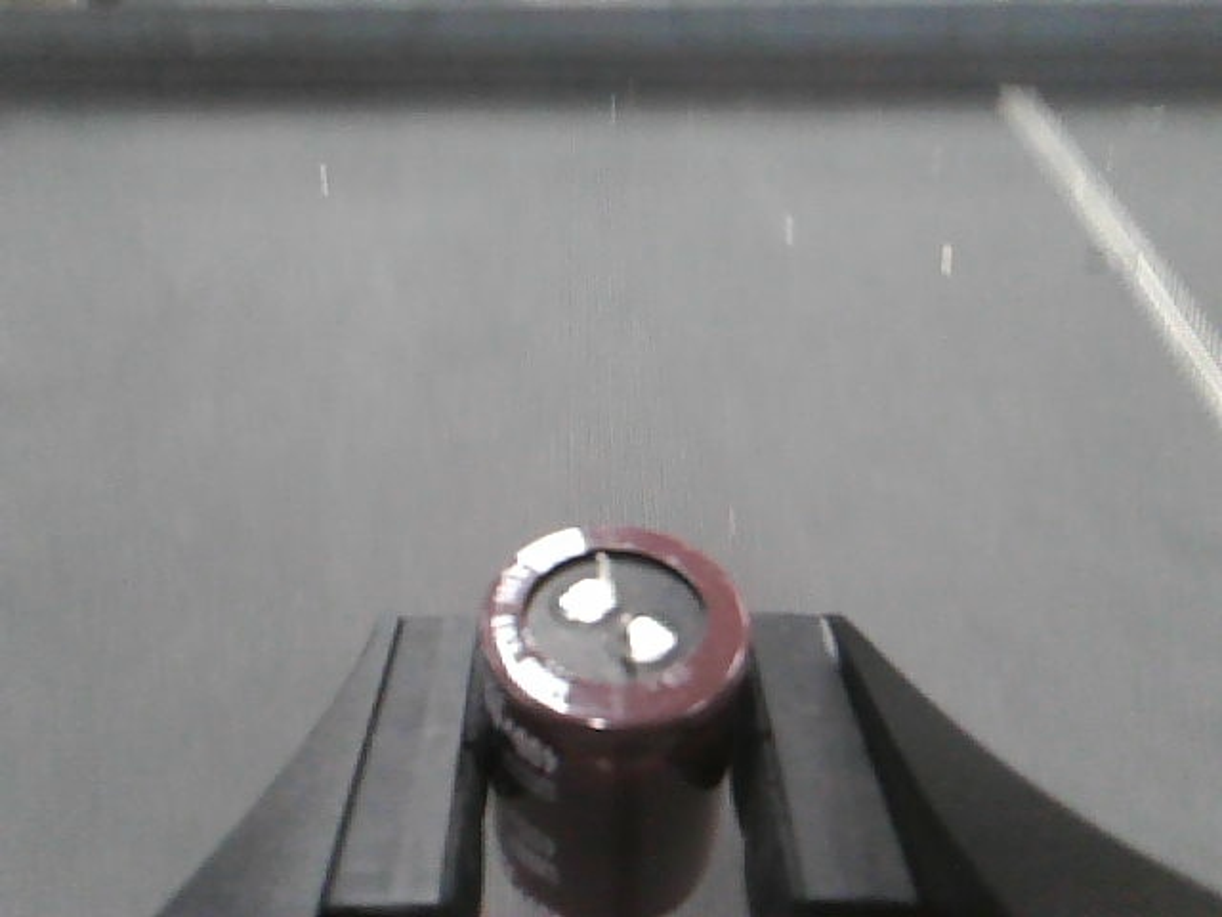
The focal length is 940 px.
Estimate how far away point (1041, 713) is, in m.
0.37
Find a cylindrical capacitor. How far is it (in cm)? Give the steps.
Pixel: (613, 629)
Edges: (493, 722), (732, 722)
Size in pixels = 732 - 493 = 239 px
True size ≈ 2.4 cm
Depth = focal length × true size / size in pixels = 940 × 2.4 / 239 = 9.4 cm
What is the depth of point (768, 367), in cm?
50.2
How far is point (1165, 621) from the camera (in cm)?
39.9
